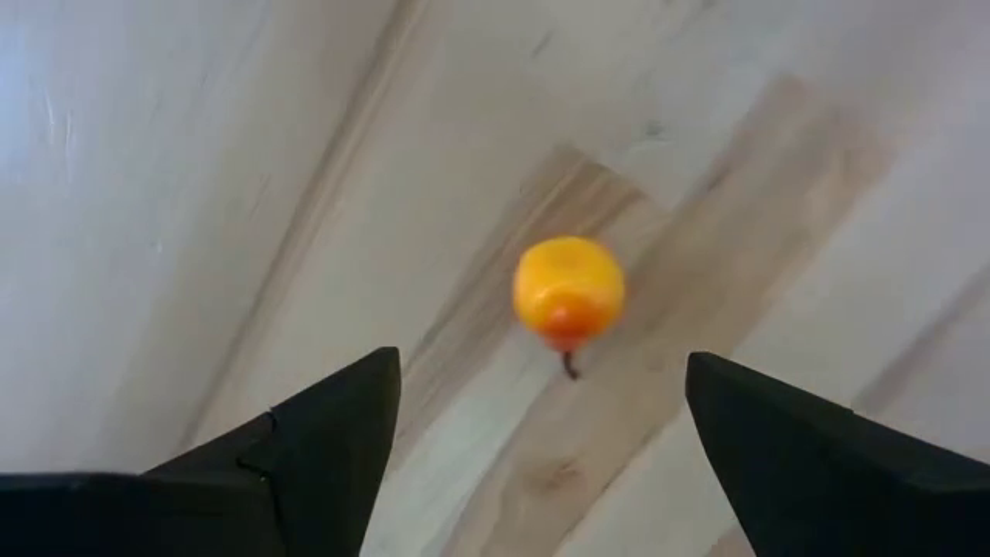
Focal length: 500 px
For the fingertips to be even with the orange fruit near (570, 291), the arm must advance 2.1cm.
